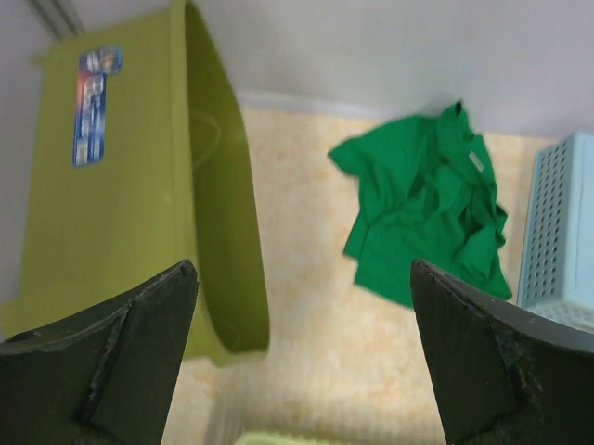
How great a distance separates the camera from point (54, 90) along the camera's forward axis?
1.102ft

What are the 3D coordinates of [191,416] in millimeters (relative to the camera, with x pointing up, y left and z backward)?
(-248, 141, -459)

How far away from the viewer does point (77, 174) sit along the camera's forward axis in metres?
0.30

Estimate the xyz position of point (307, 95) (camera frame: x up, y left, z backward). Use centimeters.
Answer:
(21.5, -1.0, -60.8)

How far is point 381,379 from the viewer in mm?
483

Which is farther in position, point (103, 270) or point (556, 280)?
point (556, 280)

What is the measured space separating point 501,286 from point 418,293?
0.45 meters

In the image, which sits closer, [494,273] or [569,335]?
[569,335]

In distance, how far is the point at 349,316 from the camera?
1.674ft

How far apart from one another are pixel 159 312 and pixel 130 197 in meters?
0.20

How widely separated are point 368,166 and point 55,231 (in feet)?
1.42

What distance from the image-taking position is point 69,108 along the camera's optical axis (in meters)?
0.33

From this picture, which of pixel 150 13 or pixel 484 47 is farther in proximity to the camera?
pixel 484 47

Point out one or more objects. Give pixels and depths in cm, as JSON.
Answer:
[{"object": "beige table", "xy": [306, 315], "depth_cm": 50.8}, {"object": "crumpled green shirt", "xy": [427, 213], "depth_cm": 52.0}, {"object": "pale blue basket", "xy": [561, 232], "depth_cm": 48.8}, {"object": "large green container", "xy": [139, 204], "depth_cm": 27.8}, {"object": "blue sticker", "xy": [96, 102], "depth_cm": 32.3}]

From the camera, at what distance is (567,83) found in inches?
20.45

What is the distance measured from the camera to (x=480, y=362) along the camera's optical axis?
8.9 cm

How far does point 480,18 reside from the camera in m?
0.44
